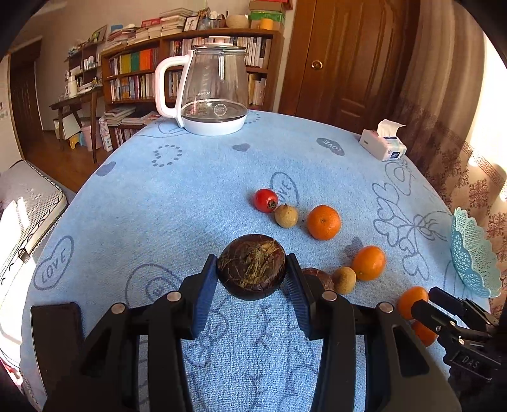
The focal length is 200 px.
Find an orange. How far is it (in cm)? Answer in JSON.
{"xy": [323, 221], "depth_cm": 20.1}
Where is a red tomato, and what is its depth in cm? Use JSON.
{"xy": [265, 198], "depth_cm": 22.6}
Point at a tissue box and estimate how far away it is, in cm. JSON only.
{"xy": [384, 149], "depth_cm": 38.6}
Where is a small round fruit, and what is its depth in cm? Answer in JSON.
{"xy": [344, 276], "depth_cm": 16.3}
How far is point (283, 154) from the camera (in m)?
0.339
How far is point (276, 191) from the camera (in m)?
0.268
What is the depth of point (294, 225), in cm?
22.9
